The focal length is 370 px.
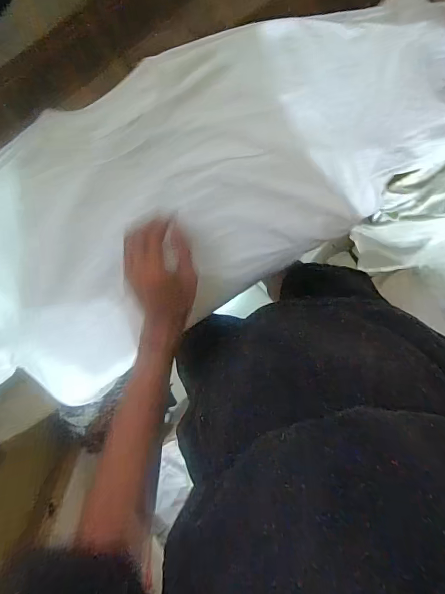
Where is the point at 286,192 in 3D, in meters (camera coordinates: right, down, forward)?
(0.090, -0.156, 0.515)

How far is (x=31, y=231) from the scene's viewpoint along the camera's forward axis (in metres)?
0.477

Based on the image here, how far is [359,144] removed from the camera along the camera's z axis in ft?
1.588

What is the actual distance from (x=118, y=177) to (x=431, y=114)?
0.415m

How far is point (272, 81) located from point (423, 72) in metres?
0.190

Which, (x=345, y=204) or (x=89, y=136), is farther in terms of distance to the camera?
(x=345, y=204)

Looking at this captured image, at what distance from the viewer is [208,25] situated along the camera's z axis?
0.446 metres

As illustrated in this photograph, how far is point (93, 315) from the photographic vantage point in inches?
21.96

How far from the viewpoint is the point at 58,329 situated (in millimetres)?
547

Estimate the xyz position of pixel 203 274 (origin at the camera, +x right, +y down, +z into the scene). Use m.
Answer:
(-0.031, -0.042, 0.555)

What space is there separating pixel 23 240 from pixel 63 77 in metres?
0.241

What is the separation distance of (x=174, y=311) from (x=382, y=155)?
34.8 cm

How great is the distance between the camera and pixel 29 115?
0.454 metres

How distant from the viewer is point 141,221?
419mm

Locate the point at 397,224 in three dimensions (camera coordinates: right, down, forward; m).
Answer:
(0.386, -0.176, 0.846)

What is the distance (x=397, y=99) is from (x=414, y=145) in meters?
0.065

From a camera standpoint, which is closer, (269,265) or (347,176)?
(347,176)

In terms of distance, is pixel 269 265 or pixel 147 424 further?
pixel 269 265

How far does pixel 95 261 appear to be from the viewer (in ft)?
1.694

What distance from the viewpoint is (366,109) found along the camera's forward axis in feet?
1.519

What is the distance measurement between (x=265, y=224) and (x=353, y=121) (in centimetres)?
18.3
